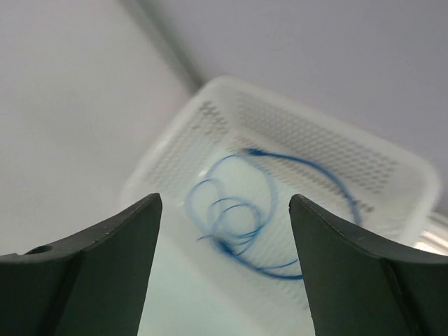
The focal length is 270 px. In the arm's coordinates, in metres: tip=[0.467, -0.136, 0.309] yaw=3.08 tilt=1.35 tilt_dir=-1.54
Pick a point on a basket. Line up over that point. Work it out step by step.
Basket: pixel (329, 122)
Spot straight below the gripper: (302, 261)
Gap right in the image ≈ 0.066 m
Gap up in the image ≈ 0.156 m
Image right, in the arm's axes = (cos(yaw), sin(yaw)) = (cos(3.08), sin(3.08)) = (-0.998, 0.062)
Image up, in the arm's axes = (-sin(yaw), cos(yaw)) = (-0.062, -0.998)
Move = gap right × image right + gap up × image up = 0.066 × (-0.998, 0.062) + 0.156 × (-0.062, -0.998) = (-0.076, -0.152) m
Target = tip + move = (0.467, -0.136) + (-0.076, -0.152) = (0.391, -0.288) m
Length of the move = √((-0.076)² + (-0.152)²) = 0.170 m
Lined up before the move (within 0.02 m)? 0.170 ≥ 0.02, so no
